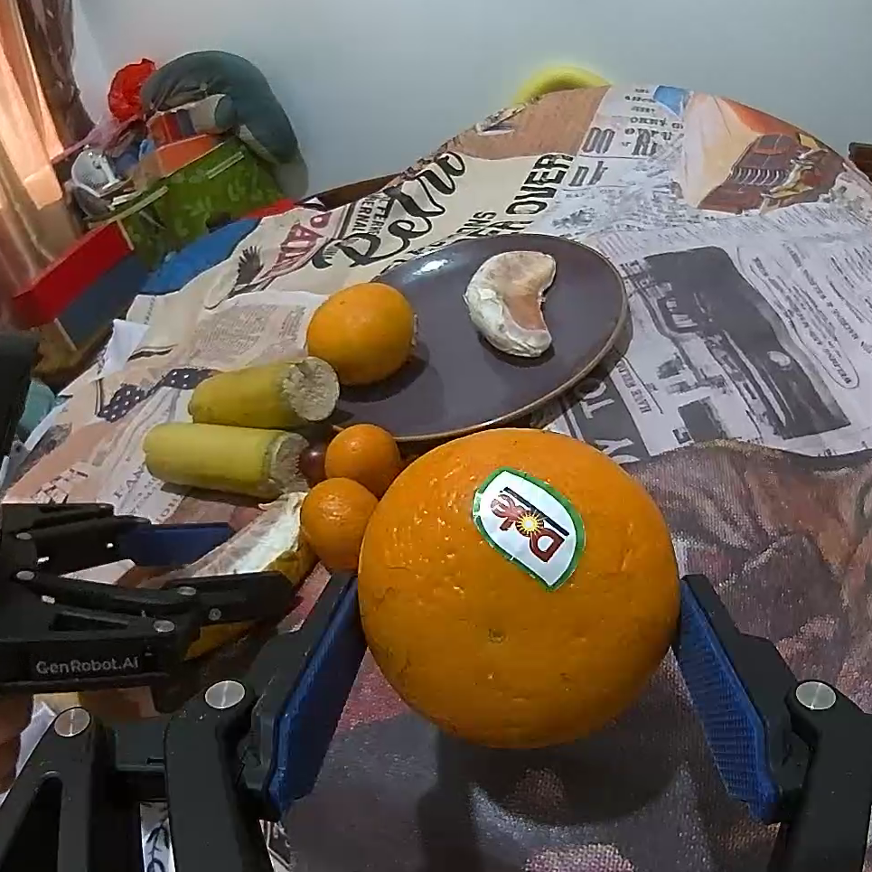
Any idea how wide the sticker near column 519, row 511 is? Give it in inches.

0.5 in

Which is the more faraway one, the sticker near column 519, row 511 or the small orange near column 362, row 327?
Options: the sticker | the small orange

the small orange

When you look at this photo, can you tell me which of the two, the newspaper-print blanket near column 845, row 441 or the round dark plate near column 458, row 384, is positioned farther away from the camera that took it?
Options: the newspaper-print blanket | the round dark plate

the round dark plate

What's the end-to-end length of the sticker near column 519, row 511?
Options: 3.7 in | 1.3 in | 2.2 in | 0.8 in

0.8 in

